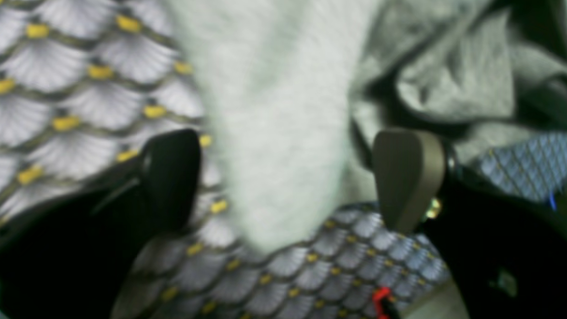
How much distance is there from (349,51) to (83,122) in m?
0.151

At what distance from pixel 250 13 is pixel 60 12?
0.282 feet

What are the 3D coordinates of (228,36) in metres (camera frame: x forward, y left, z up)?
(0.138, 0.030, 0.068)

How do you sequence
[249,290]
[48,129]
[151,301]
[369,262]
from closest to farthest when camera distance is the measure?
[48,129]
[151,301]
[249,290]
[369,262]

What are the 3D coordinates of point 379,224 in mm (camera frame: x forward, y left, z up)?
(206, -80, -55)

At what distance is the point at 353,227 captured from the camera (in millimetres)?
194

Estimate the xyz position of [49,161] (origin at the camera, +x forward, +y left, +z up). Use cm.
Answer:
(11.3, 10.5, -0.1)

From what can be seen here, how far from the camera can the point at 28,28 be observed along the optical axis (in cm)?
10.5

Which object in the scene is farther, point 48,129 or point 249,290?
point 249,290

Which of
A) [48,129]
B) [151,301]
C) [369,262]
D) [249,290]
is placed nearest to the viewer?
[48,129]

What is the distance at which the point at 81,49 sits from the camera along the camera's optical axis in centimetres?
11.3

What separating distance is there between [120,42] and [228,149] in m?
0.071

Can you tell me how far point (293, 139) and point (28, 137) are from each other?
125 millimetres

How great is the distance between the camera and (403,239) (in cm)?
22.0

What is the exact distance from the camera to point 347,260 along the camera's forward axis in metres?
0.196

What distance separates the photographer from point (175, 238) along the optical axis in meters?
0.138

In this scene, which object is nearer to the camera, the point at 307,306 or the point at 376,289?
the point at 307,306

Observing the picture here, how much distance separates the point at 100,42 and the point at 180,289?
13.4 cm

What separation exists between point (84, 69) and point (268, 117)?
9.0 centimetres

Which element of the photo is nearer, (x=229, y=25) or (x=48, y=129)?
(x=48, y=129)

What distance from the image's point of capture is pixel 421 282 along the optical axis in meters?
0.238

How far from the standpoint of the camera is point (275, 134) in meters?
0.150

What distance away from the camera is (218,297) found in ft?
0.504
